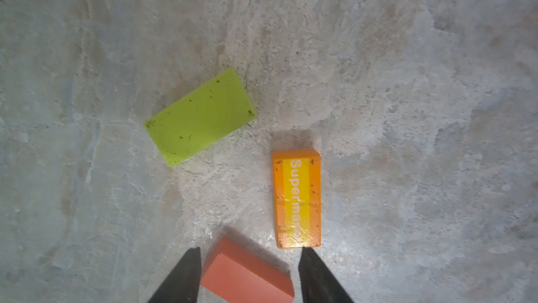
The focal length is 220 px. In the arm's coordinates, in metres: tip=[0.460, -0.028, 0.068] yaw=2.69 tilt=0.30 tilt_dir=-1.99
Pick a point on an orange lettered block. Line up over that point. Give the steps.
Orange lettered block: pixel (297, 197)
Going straight down, the gripper lands at: (249, 196)
Gap right in the picture: about 0.030 m
Gap up in the picture: about 0.006 m
Picture right, in the arm's axes = (cos(yaw), sin(yaw)) = (cos(2.69), sin(2.69)) = (-0.900, 0.436)
Picture up, in the arm's axes = (-sin(yaw), cos(yaw)) = (-0.436, -0.900)
Move = gap right * picture right + gap up * picture up = 0.030 * (-0.900, 0.436) + 0.006 * (-0.436, -0.900) = (-0.030, 0.008) m
Target = tip + move = (0.460, -0.028) + (-0.030, 0.008) = (0.430, -0.020) m
Distance to move = sqrt((-0.030)^2 + 0.008^2) = 0.031 m
Lined up before moving (within 0.02 m)? 0.031 >= 0.02, so no
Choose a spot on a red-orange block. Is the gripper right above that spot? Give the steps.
Red-orange block: pixel (247, 281)
Going straight down, the gripper lands at: (249, 196)
Gap right in the picture: about -0.001 m
Gap up in the picture: about -0.051 m
Picture right, in the arm's axes = (cos(yaw), sin(yaw)) = (cos(2.69), sin(2.69)) = (-0.900, 0.436)
Picture up, in the arm's axes = (-sin(yaw), cos(yaw)) = (-0.436, -0.900)
Move = gap right * picture right + gap up * picture up = -0.001 * (-0.900, 0.436) + (-0.051) * (-0.436, -0.900) = (0.023, 0.045) m
Target = tip + move = (0.460, -0.028) + (0.023, 0.045) = (0.483, 0.017) m
Distance to move = sqrt(0.023^2 + 0.045^2) = 0.051 m
Lined up (within 0.02 m)? 0.051 >= 0.02, so no
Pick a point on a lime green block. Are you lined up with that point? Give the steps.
Lime green block: pixel (201, 117)
Going straight down, the gripper lands at: (249, 196)
Gap right in the picture: about -0.028 m
Gap up in the picture: about 0.052 m
Picture right, in the arm's axes = (cos(yaw), sin(yaw)) = (cos(2.69), sin(2.69)) = (-0.900, 0.436)
Picture up, in the arm's axes = (-sin(yaw), cos(yaw)) = (-0.436, -0.900)
Move = gap right * picture right + gap up * picture up = -0.028 * (-0.900, 0.436) + 0.052 * (-0.436, -0.900) = (0.003, -0.059) m
Target = tip + move = (0.460, -0.028) + (0.003, -0.059) = (0.463, -0.087) m
Distance to move = sqrt(0.003^2 + (-0.059)^2) = 0.059 m
Lined up (within 0.02 m)? 0.059 >= 0.02, so no
